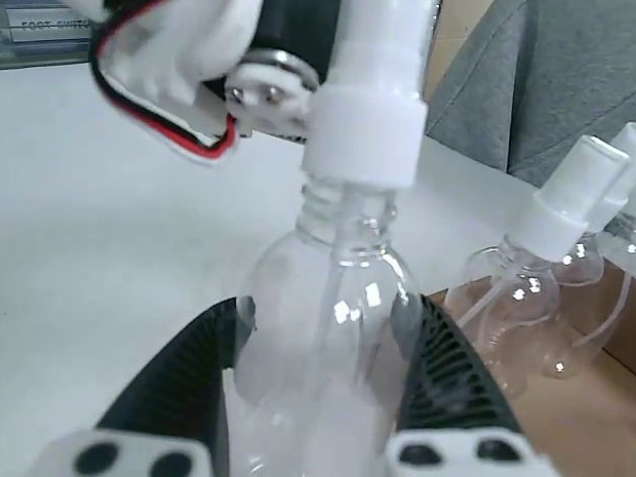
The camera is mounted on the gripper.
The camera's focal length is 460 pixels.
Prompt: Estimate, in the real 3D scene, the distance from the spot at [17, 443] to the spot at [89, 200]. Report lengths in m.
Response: 0.190

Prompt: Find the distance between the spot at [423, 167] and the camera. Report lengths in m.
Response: 0.472

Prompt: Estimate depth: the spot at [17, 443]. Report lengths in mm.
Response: 197

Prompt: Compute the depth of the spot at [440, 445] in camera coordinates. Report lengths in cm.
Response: 7.5

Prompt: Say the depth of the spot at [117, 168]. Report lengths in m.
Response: 0.384

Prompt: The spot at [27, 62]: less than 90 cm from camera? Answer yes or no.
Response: yes

